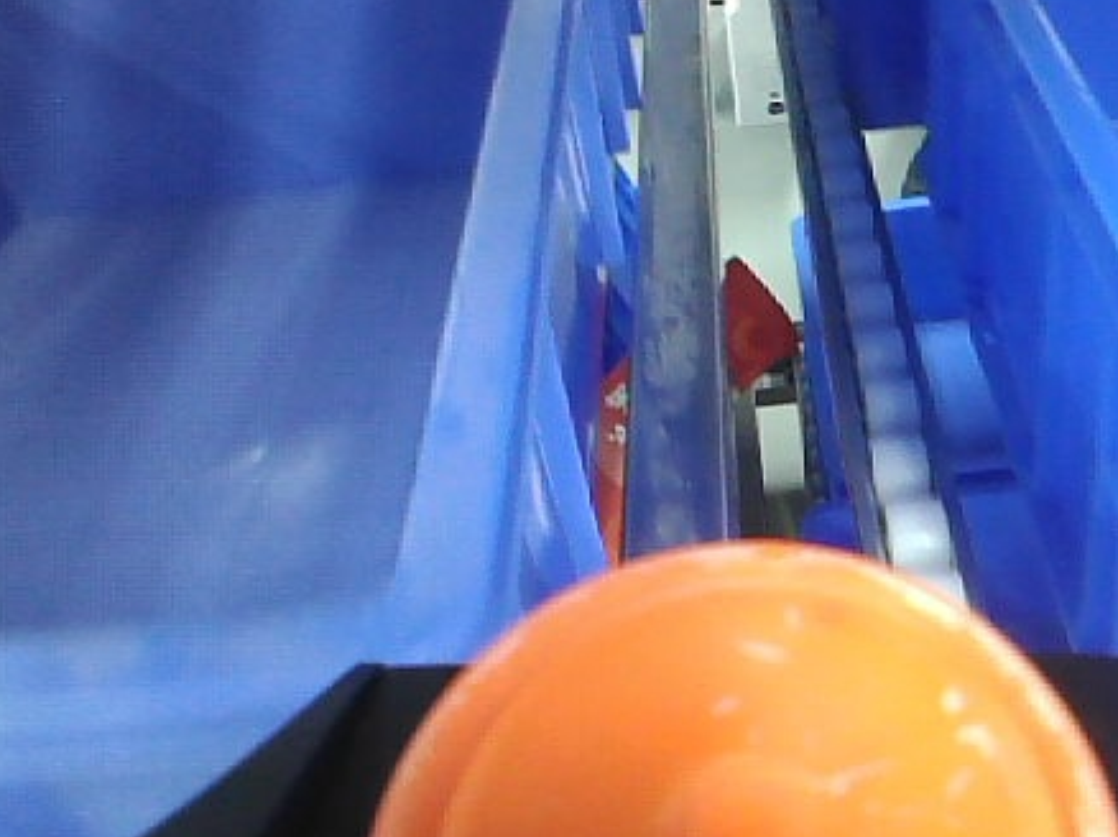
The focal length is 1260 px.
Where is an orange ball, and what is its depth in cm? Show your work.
Position in the image: (749, 802)
Opposite edges: (386, 797), (1109, 797)
Size in the image = 1109 - 386 = 723 px
True size: about 4.7 cm
Distance from the camera = focal length * true size / size in the image = 1260 * 4.7 / 723 = 8.2 cm
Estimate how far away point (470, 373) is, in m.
0.264
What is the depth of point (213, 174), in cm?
65.8
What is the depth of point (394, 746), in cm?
10.0
